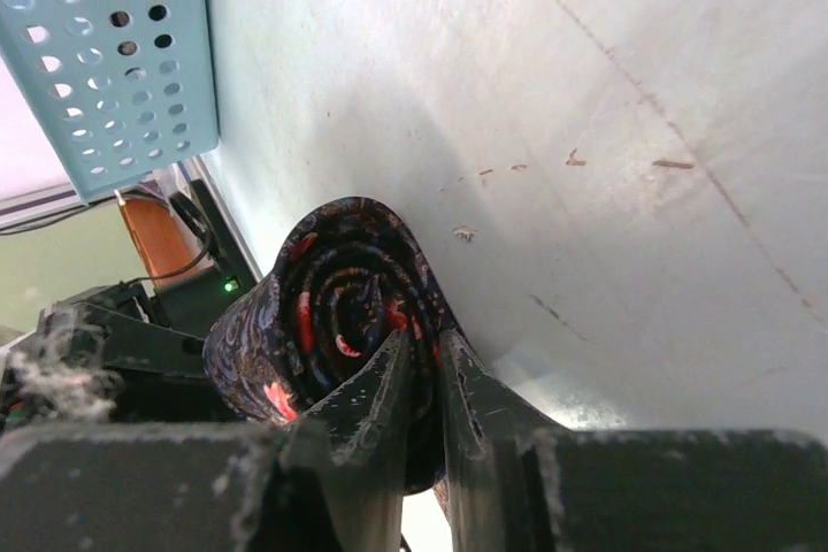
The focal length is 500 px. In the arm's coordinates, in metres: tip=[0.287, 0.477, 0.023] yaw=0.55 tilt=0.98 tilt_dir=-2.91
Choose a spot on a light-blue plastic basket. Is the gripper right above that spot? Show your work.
Light-blue plastic basket: pixel (107, 58)
Spot straight below the gripper: (427, 333)
Offset right in the image ≈ -0.179 m
Offset up in the image ≈ 0.056 m
Image right, in the arm's axes = (cos(yaw), sin(yaw)) = (cos(0.55), sin(0.55)) = (0.853, 0.523)
Image up, in the arm's axes = (-sin(yaw), cos(yaw)) = (-0.523, 0.853)
Move = offset right * image right + offset up * image up = -0.179 * (0.853, 0.523) + 0.056 * (-0.523, 0.853) = (-0.182, -0.046) m
New position = tip + move = (0.287, 0.477) + (-0.182, -0.046) = (0.105, 0.431) m
Distance to move = sqrt((-0.182)^2 + (-0.046)^2) = 0.188 m
Lined up (within 0.02 m)? 0.188 >= 0.02, so no
